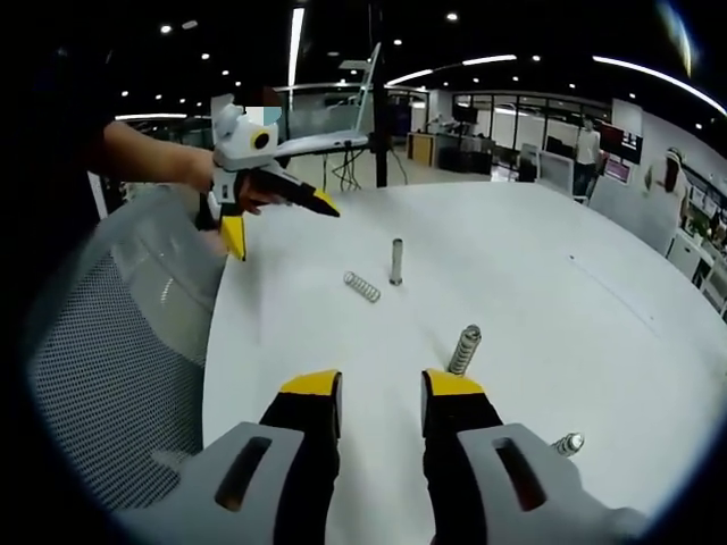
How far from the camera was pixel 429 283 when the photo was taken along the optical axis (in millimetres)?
302

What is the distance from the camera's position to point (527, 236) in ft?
1.400

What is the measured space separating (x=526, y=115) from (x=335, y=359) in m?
6.223

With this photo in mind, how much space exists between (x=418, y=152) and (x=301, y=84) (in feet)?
10.670

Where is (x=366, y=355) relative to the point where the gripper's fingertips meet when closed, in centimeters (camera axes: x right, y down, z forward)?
(-1.0, 1.9, 8.5)

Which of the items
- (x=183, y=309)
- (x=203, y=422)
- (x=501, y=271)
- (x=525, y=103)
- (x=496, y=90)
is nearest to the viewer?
(x=203, y=422)

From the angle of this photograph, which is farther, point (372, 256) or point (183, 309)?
point (372, 256)

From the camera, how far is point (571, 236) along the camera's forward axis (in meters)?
0.443

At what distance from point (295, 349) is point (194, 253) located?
0.753ft

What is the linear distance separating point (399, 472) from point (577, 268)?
0.437 m

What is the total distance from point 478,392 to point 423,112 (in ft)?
21.719

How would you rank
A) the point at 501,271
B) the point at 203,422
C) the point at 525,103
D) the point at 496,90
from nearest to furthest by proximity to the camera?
the point at 203,422 → the point at 501,271 → the point at 525,103 → the point at 496,90

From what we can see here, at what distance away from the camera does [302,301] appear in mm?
273

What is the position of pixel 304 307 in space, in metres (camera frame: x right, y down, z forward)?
(-0.078, 0.045, 0.266)

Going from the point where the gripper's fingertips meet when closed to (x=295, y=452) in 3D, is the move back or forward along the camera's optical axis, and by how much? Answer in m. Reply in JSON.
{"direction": "back", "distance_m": 0.077}

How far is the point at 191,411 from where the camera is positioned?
150 mm

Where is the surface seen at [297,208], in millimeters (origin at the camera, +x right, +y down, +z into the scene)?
(-185, -145, 554)

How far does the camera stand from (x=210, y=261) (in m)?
0.321

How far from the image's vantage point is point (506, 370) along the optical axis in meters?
0.185

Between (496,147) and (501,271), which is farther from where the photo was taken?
(496,147)

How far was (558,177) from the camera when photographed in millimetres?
1773

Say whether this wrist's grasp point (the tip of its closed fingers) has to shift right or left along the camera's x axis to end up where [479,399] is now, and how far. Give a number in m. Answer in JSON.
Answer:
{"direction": "right", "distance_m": 0.036}

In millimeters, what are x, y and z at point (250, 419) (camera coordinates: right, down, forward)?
(-99, 123, 148)

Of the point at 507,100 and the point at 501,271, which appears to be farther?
the point at 507,100

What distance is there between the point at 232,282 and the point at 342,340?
0.638 ft

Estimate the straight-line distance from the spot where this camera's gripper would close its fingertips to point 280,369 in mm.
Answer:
116

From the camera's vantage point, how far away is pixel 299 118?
4.611 m
